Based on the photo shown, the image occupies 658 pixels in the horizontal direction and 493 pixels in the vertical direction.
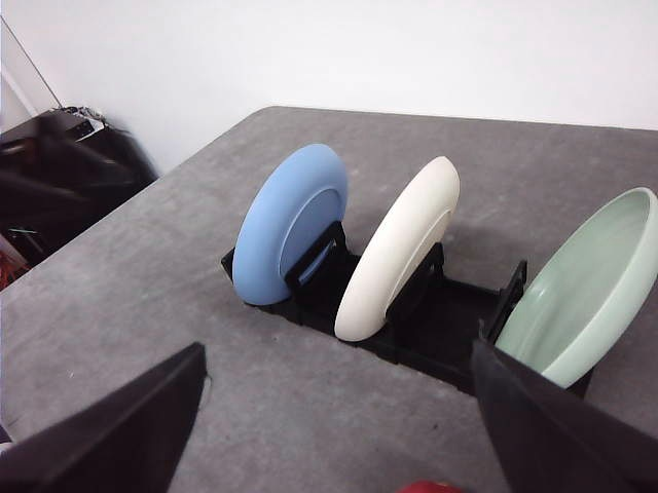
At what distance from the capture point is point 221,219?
78.4 cm

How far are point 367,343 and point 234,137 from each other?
2.294ft

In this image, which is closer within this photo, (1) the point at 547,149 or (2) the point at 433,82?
(1) the point at 547,149

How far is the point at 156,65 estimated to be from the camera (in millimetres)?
1290

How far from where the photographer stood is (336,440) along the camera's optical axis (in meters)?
0.43

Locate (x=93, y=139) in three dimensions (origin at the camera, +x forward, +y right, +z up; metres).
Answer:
(1.625, -0.851, 0.369)

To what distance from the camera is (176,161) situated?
160.9cm

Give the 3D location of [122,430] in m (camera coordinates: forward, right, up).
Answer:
(0.083, -0.038, -0.033)

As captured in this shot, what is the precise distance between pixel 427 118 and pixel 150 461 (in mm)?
833

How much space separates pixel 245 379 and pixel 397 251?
0.820 feet

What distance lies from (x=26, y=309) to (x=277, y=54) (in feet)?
2.21

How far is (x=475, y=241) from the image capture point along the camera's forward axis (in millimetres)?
578

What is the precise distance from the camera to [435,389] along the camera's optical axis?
0.44 meters

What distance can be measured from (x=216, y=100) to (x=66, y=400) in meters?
0.88

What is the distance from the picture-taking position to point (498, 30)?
0.69 m

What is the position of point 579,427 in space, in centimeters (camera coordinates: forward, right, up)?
(8.1, 4.2, -3.2)

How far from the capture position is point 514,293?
440 mm

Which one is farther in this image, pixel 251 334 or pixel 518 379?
pixel 251 334

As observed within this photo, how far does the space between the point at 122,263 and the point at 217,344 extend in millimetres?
299

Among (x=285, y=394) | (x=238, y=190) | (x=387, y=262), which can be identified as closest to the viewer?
(x=387, y=262)

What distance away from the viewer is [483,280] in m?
0.53

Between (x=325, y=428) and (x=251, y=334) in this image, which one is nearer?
(x=325, y=428)

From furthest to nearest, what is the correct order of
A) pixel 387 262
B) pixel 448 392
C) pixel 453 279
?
pixel 453 279 → pixel 448 392 → pixel 387 262
